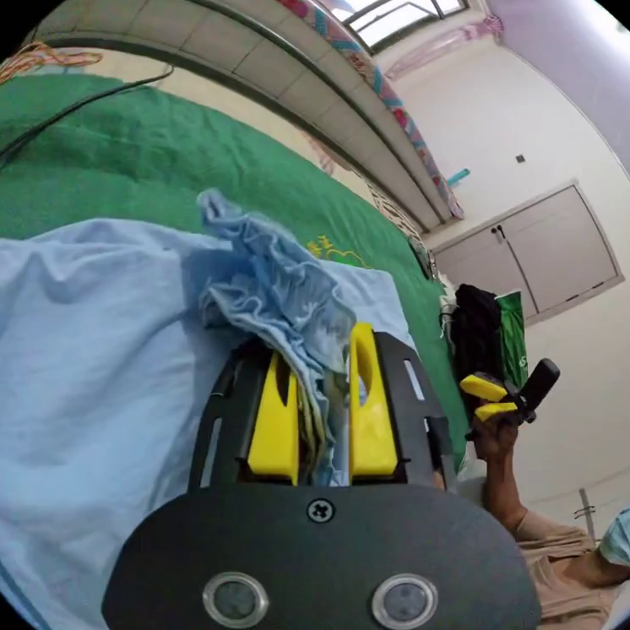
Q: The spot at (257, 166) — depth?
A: 32.5 centimetres
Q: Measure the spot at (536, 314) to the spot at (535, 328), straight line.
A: 15.0 centimetres
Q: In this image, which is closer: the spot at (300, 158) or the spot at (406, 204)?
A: the spot at (300, 158)
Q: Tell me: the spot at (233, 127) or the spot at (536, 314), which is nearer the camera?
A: the spot at (233, 127)
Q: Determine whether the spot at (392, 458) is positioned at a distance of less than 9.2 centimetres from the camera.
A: yes
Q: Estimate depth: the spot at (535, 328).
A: 190.7 centimetres
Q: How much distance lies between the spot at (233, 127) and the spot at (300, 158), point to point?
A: 17.0 centimetres
